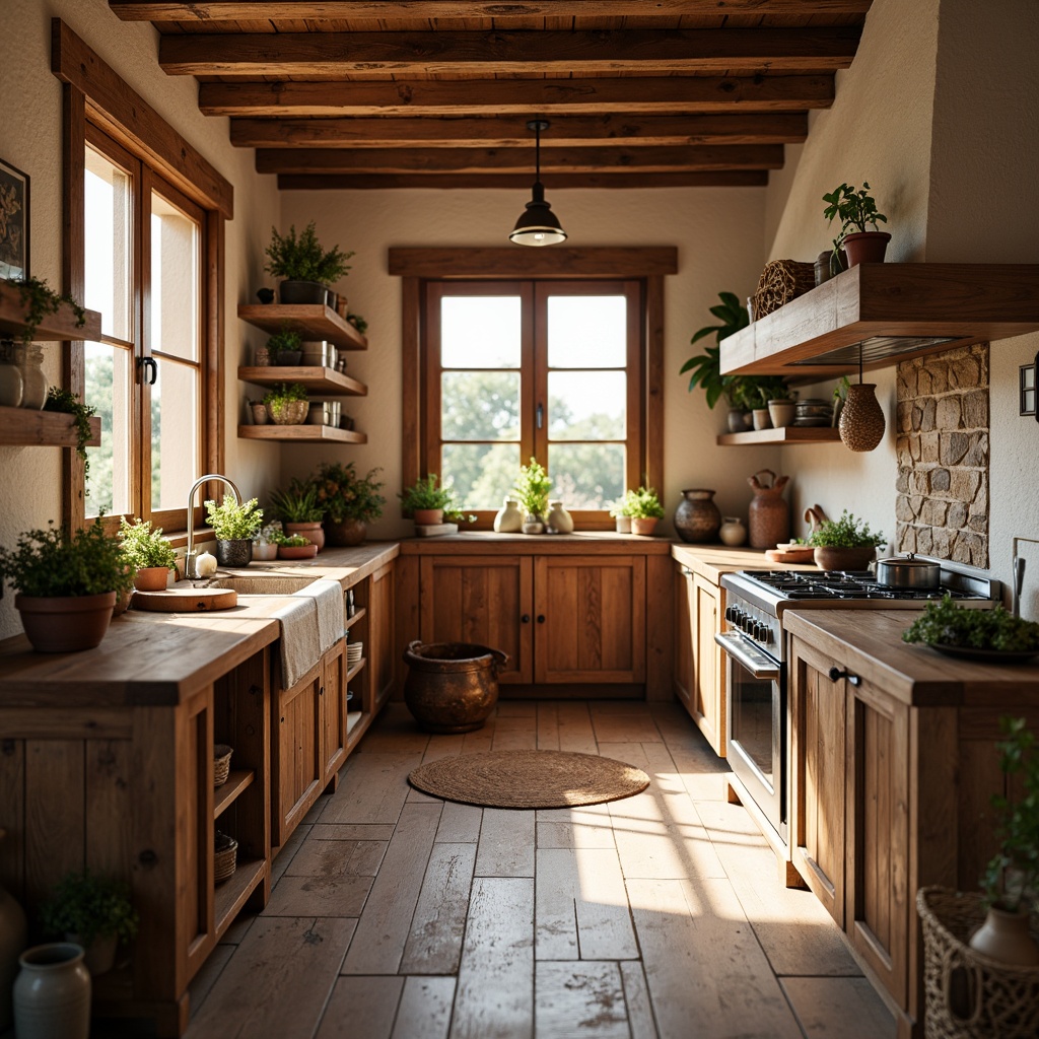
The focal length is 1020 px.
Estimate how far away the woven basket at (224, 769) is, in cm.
291.0
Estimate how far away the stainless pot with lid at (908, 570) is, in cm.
353.9
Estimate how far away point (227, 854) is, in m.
2.883
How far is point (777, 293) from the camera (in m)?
3.891
